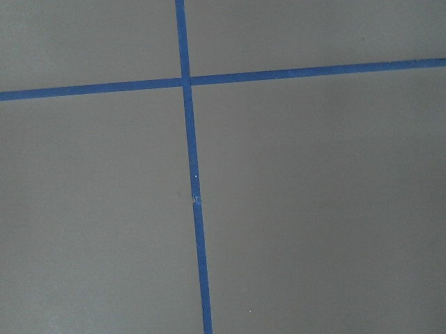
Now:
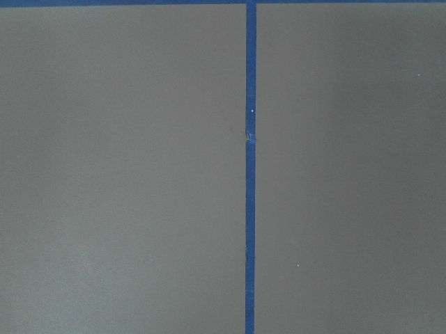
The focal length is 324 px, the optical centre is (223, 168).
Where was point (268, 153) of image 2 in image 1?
[213, 212]
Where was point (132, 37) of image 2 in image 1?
[85, 121]
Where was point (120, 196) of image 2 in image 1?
[82, 262]
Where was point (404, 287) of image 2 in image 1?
[348, 322]
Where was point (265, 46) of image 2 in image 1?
[202, 121]
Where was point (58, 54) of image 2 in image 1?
[20, 140]
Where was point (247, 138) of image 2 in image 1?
[194, 200]
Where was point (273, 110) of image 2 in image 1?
[214, 174]
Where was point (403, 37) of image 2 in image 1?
[318, 104]
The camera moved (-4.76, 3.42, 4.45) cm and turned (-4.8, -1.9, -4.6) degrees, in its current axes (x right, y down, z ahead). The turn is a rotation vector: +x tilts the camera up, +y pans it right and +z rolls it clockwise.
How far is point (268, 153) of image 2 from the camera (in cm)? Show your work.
Same point in image 1: (213, 212)
Lens distortion: small
Without the rotation = (213, 212) rotated by (4.8, 1.9, 4.6) degrees = (221, 184)
Shift in x = 221 - 268 = -47 px
Pixels from centre = 221 - 223 = -2 px
Depth = (focal length · move right - pixels from centre · move ahead) / shift = (324 · (-4.76) - (-2) · 4.45) / (-47) = (-1542.24 - (-8.9)) / (-47) = -1533.34 / (-47) = 32.6 cm
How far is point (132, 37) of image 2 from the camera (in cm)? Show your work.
Same point in image 1: (85, 121)
Lens distortion: small
Without the rotation = (85, 121) rotated by (4.8, 1.9, 4.6) degrees = (101, 83)
Shift in y = 83 - 37 = 46 px
Pixels from centre = 83 - 168 = -85 px
Depth = (focal length · move down - pixels from centre · move ahead) / shift = (324 · 3.42 - (-85) · 4.45) / 46 = (1108.08 - (-378.25)) / 46 = 1486.33 / 46 = 32.3 cm
